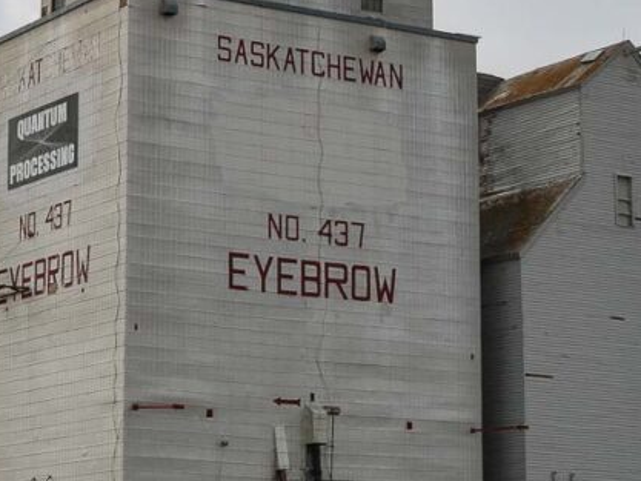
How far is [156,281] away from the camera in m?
46.9

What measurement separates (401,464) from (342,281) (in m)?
4.67

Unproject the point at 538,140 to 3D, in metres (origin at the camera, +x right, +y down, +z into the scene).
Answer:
(5.79, -2.65, 55.12)

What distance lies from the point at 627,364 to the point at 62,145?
1580 cm

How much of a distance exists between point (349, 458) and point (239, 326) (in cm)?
427

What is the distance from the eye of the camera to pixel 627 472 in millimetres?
53276

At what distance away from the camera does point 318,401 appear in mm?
48844

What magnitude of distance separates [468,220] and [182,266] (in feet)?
28.1

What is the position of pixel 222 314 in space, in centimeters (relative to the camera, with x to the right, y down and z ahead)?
(-228, 171, 4783)

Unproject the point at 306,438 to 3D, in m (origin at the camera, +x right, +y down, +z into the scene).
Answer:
(-0.33, 4.66, 48.41)

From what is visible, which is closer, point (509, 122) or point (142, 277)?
point (142, 277)

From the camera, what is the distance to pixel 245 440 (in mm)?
47815

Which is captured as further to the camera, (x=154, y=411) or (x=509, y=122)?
(x=509, y=122)

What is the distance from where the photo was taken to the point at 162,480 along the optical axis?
152ft

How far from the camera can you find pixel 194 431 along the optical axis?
47017 millimetres

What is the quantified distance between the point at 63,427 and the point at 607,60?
1779cm

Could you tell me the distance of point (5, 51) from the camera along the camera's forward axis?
174 ft

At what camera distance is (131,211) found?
154ft

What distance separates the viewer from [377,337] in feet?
164

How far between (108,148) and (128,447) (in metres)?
7.10
